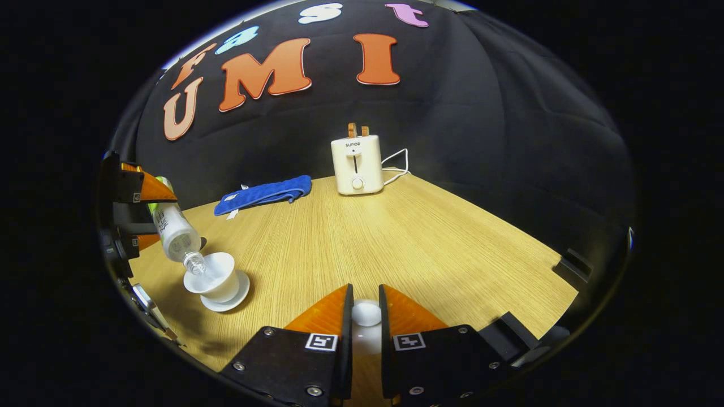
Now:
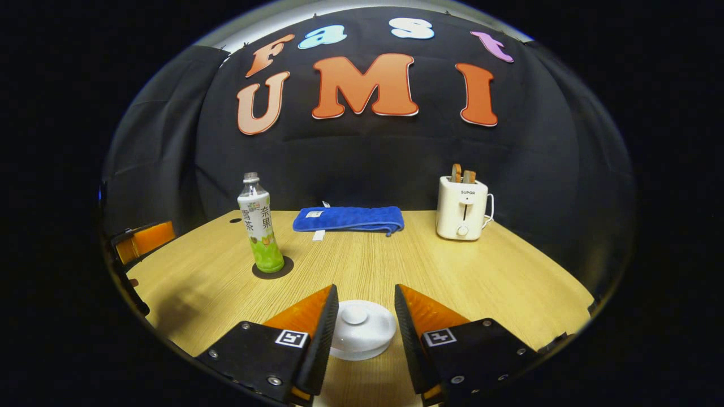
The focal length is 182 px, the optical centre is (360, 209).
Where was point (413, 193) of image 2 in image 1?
[320, 159]
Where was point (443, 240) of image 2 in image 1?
[343, 197]
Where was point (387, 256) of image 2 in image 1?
[281, 220]
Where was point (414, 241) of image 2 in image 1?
[314, 203]
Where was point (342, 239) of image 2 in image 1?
[250, 214]
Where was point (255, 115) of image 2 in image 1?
[177, 121]
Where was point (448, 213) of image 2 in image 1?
[339, 169]
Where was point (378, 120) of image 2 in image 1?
[275, 100]
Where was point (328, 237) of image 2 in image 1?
[240, 214]
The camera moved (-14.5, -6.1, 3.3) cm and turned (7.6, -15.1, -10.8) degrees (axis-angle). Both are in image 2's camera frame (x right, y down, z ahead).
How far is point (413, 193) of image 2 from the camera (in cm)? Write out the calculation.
Same point in image 1: (320, 159)
Lens distortion: too large to triangulate
Estimated depth ≈ 68.7 cm
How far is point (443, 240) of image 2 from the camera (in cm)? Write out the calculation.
Same point in image 1: (343, 197)
Lens distortion: too large to triangulate
Estimated depth ≈ 45.9 cm
